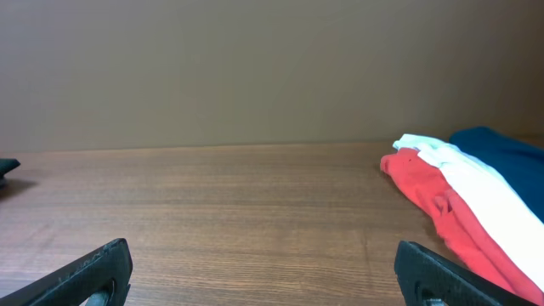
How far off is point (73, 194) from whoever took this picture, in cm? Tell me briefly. The distance between the lens and point (73, 194) is 51.0 cm.
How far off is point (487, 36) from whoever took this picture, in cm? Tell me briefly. The distance between the lens and point (487, 36) is 48.9 cm.
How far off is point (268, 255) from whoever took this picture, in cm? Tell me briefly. The distance between the lens and point (268, 255) is 33.8 cm.
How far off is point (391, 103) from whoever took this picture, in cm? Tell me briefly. The distance between the lens and point (391, 103) is 56.4 cm.
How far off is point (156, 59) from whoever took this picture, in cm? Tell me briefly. The distance between the lens and point (156, 59) is 57.3 cm.
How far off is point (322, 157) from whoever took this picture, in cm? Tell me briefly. The distance between the lens and point (322, 157) is 55.4 cm.
